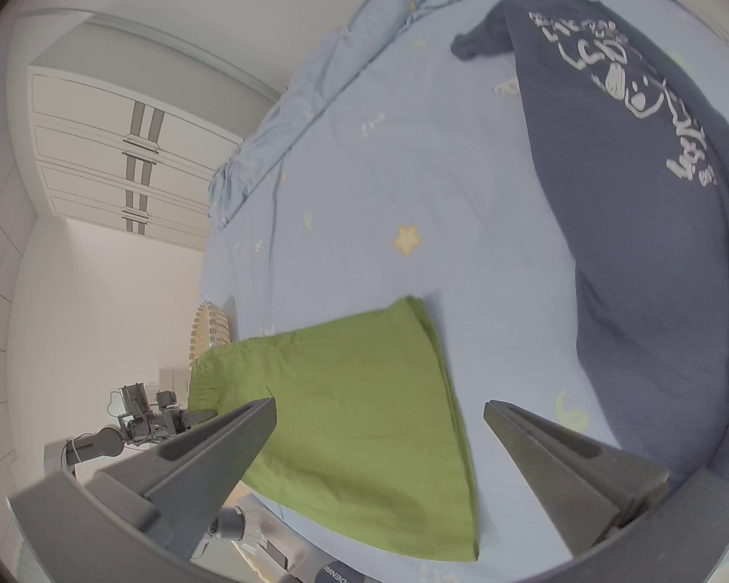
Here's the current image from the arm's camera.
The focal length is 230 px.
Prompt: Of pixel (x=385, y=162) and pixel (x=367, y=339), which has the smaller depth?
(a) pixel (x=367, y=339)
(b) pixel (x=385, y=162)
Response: a

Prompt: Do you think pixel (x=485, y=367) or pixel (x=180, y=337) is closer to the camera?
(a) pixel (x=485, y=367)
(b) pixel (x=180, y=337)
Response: a

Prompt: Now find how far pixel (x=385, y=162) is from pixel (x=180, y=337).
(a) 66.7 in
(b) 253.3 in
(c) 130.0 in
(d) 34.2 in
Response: c

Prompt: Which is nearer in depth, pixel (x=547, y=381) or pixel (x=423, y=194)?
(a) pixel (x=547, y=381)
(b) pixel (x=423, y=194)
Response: a

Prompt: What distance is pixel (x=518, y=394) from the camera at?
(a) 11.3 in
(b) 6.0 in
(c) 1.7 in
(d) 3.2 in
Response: b

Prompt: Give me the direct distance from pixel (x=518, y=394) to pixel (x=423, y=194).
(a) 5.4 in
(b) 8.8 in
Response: b

